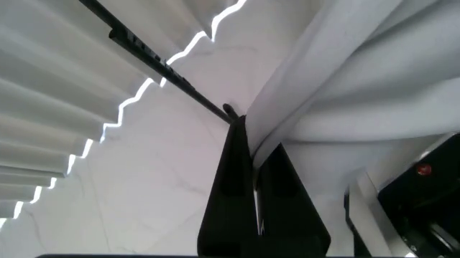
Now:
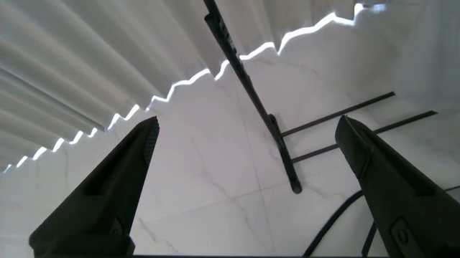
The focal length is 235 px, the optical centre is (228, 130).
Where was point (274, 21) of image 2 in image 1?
[196, 11]
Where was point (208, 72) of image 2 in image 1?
[151, 81]
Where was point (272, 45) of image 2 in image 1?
[203, 34]
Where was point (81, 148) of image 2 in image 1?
[46, 203]
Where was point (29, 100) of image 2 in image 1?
out of view
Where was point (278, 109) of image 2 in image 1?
[230, 96]
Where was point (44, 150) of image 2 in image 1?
[4, 220]
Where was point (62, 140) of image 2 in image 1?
[21, 203]
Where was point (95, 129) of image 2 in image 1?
[53, 178]
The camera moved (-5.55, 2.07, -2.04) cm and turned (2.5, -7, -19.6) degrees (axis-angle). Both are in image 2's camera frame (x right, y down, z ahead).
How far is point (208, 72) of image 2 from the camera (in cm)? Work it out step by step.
Match in image 1: (151, 81)
Lens distortion: small
Corrected for the turn = (151, 81) rotated by (-2.5, 7, 19.6) degrees = (200, 75)
Disparity in x = 200 − 208 = -8 px, too small to triangulate
Depth ≈ 154.8 cm
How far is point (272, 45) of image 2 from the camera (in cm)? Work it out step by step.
Match in image 1: (203, 34)
Lens distortion: small
Corrected for the turn = (203, 34) rotated by (-2.5, 7, 19.6) degrees = (263, 47)
Disparity in x = 263 − 272 = -9 px, too small to triangulate
Depth ≈ 142.1 cm
